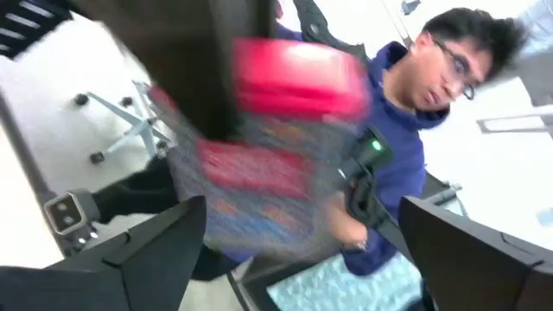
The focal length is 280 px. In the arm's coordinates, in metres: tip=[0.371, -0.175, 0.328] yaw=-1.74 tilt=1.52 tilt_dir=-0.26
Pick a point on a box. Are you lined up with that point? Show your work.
Box: pixel (258, 173)
Spot straight below the gripper: (301, 208)
Offset right in the image ≈ -0.022 m
Offset up in the image ≈ -0.003 m
Image right, in the arm's axes = (cos(yaw), sin(yaw)) = (cos(-1.74), sin(-1.74)) = (-0.168, -0.986)
Image up, in the arm's axes = (-sin(yaw), cos(yaw)) = (0.986, -0.168)
Move = offset right · image right + offset up · image up = -0.022 · (-0.168, -0.986) + (-0.003) · (0.986, -0.168) = (0.001, 0.022) m
New position = tip + move = (0.371, -0.175) + (0.001, 0.022) = (0.372, -0.153) m
Distance to move = √(0.001² + 0.022²) = 0.022 m
Lined up (within 0.02 m)? 0.022 ≥ 0.02, so no
